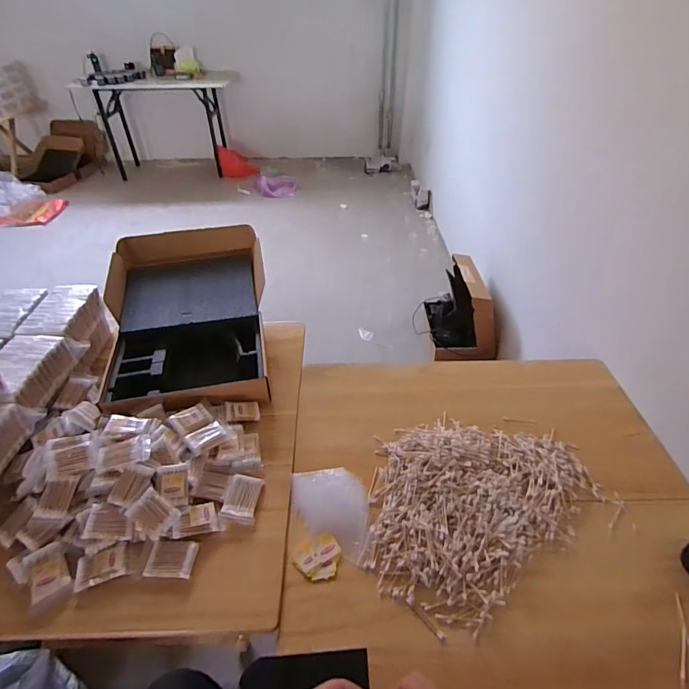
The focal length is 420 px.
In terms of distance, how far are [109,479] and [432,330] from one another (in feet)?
5.18

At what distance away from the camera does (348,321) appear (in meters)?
2.15

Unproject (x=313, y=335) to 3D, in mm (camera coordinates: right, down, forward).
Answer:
(-149, -45, 2027)

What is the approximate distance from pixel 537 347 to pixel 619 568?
966 millimetres

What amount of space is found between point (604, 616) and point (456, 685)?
267 millimetres

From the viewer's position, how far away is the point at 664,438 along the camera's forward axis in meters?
0.99

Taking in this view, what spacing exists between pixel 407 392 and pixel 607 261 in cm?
74.2

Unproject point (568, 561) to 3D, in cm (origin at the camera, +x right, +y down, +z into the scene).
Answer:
(39.2, 38.0, 74.1)

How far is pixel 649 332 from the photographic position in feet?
3.51

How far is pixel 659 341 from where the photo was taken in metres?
1.03

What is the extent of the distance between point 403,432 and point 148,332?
68.1 centimetres

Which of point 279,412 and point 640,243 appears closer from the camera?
point 279,412

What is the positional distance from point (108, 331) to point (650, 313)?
142.8 centimetres

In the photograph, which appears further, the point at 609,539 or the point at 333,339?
the point at 333,339

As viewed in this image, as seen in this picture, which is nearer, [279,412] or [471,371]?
[279,412]

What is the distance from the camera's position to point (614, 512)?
0.81 m

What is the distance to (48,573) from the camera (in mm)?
701

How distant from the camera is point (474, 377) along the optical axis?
44.89 inches

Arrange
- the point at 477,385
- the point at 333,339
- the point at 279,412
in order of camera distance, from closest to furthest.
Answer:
the point at 279,412 < the point at 477,385 < the point at 333,339

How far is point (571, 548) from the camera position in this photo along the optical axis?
75.6 cm

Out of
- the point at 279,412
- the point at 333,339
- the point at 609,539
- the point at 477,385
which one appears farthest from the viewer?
the point at 333,339

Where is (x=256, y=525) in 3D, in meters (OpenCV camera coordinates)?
(-0.162, 0.333, 0.779)

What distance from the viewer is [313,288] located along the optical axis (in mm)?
2408
